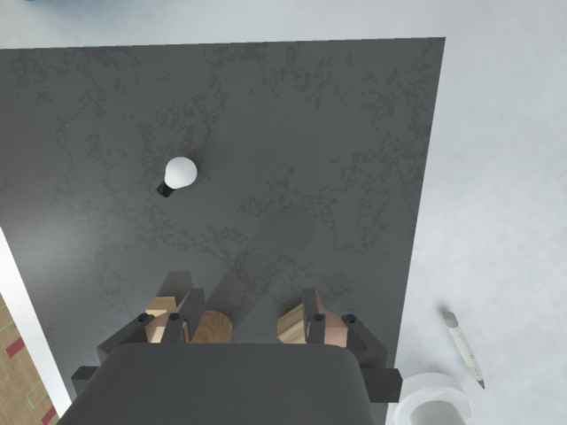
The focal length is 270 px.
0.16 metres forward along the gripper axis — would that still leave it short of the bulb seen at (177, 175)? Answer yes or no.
no

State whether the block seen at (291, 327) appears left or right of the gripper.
To center on the block seen at (291, 327), the arm must translate right.

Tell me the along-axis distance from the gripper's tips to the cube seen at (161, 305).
In the pointing direction, the distance still to close between the jaws and the cube seen at (161, 305) is 9.3 centimetres.

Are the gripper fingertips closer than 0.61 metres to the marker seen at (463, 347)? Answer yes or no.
yes

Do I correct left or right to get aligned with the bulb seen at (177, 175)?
To line up with the bulb seen at (177, 175), the gripper must shift left.

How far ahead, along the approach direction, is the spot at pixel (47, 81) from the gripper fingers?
Counting only the direction the gripper points, the spot at pixel (47, 81) is ahead of the jaw tips by 10.7 centimetres.

